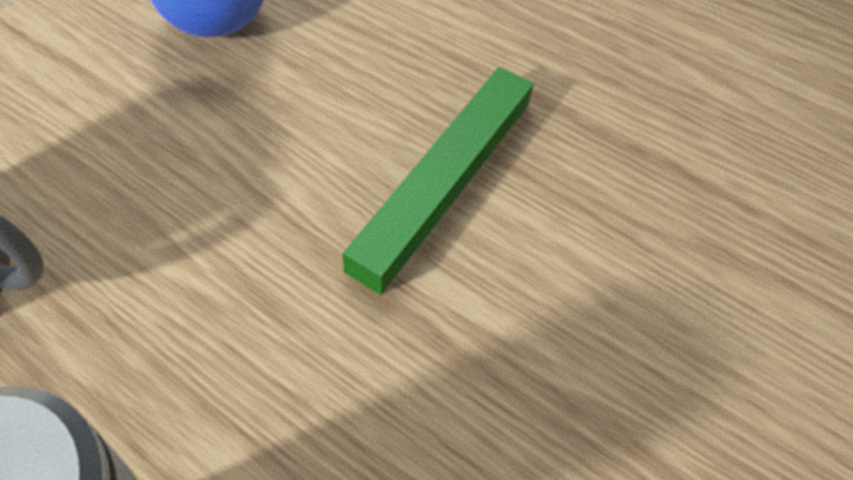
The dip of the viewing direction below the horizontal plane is 58 deg.
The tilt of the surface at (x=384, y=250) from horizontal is 0 deg.
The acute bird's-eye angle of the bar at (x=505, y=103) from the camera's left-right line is 57 deg.
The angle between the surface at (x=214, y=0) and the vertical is 14 deg.
